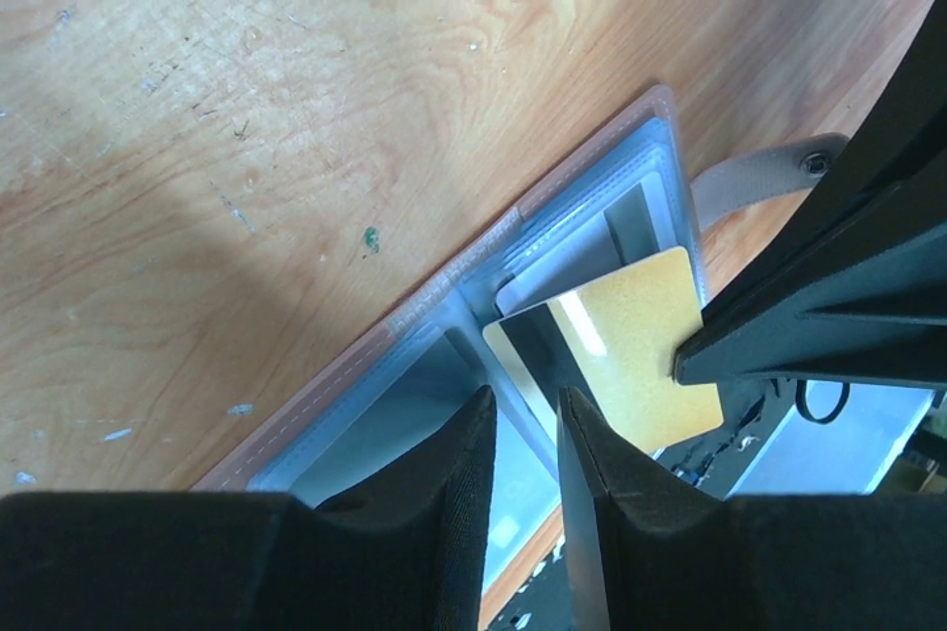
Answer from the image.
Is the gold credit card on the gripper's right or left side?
right
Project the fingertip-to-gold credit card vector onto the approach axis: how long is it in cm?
1.5 centimetres
